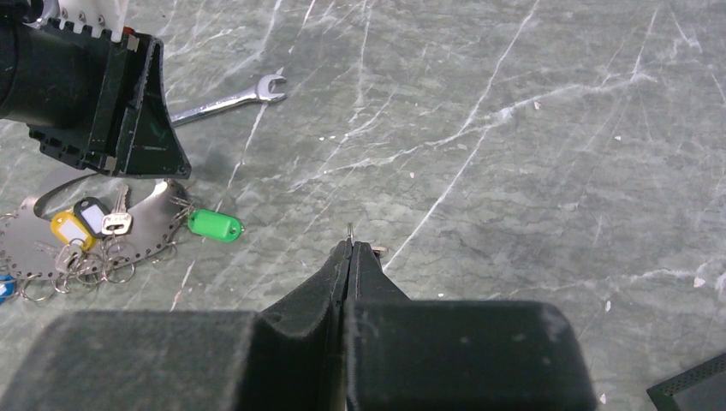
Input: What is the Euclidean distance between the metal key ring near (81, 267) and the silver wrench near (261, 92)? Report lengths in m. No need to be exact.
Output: About 0.23m
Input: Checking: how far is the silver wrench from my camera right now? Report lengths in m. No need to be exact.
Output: About 0.37m
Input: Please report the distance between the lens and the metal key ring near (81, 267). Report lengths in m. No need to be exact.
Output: About 0.33m
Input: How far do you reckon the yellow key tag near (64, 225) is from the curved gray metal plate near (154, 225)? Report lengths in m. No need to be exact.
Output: About 0.08m
